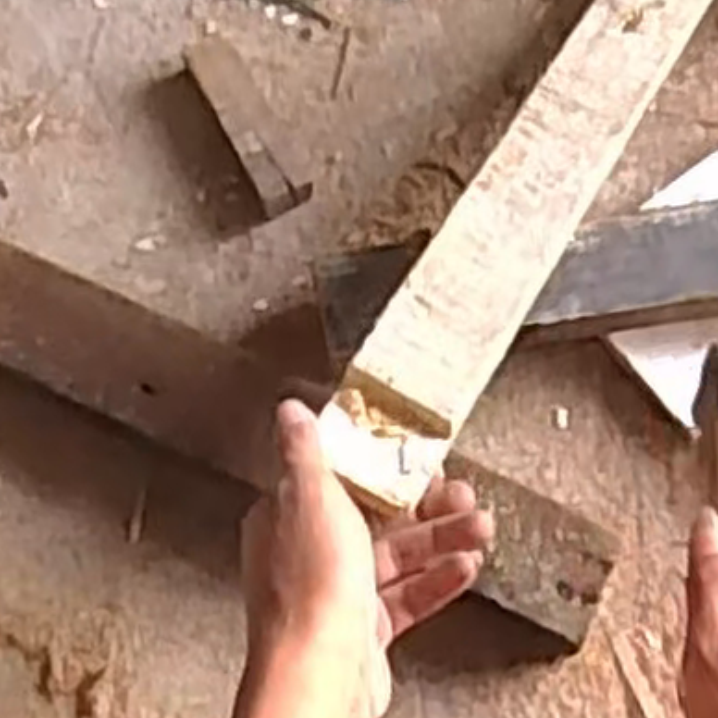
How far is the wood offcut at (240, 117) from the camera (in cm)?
81.0
